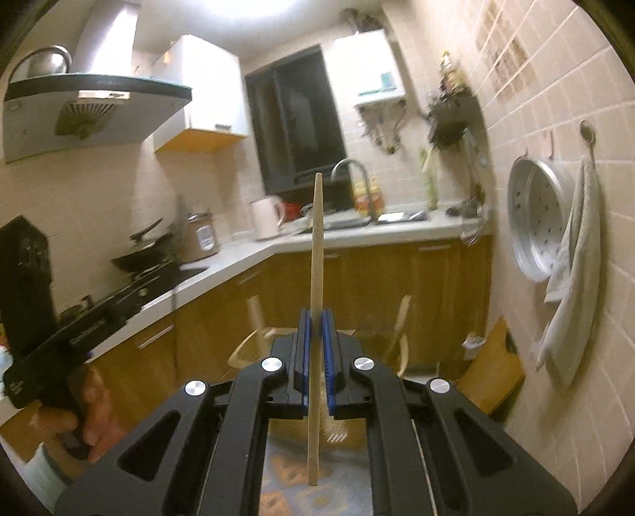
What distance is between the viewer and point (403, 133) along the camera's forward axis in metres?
1.333

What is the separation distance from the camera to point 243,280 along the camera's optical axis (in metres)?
1.024

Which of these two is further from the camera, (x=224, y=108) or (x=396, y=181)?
(x=396, y=181)

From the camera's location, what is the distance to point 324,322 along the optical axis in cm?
11.0

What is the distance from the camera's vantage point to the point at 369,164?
1.491 meters

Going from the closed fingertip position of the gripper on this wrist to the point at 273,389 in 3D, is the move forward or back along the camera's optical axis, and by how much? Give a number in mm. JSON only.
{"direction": "back", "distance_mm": 58}

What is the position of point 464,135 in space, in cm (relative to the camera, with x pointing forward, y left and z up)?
(69.2, -54.1, 45.1)

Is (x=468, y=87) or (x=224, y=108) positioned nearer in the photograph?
(x=468, y=87)

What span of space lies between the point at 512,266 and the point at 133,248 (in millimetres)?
1409

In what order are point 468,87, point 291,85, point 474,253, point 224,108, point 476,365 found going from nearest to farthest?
point 468,87
point 476,365
point 474,253
point 224,108
point 291,85

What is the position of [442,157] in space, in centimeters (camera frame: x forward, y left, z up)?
(115.2, -69.8, 56.3)

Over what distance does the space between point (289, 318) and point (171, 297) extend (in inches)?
29.91

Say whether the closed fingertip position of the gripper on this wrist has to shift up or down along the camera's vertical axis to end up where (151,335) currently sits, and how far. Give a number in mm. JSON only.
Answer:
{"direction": "down", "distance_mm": 198}

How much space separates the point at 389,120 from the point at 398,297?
3.524 feet

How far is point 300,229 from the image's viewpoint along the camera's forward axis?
1.503 m

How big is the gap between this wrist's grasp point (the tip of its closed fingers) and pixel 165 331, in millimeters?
733

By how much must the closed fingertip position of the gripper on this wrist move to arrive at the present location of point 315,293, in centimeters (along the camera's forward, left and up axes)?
(0.1, 0.2, 1.8)

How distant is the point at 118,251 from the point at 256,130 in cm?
140.4

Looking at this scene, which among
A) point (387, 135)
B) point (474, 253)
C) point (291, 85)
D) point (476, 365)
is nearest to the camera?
point (476, 365)

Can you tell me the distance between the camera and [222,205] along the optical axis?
5.483 feet

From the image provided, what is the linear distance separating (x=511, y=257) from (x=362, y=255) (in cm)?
63.9

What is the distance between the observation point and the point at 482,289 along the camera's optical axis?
915 millimetres

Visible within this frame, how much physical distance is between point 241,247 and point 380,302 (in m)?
0.798

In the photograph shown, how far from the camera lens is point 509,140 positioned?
18.99 inches

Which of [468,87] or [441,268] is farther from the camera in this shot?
[441,268]

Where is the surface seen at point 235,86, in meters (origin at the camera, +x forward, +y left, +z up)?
(1.289, 0.552, 1.162)

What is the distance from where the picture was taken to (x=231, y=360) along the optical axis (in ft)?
0.820
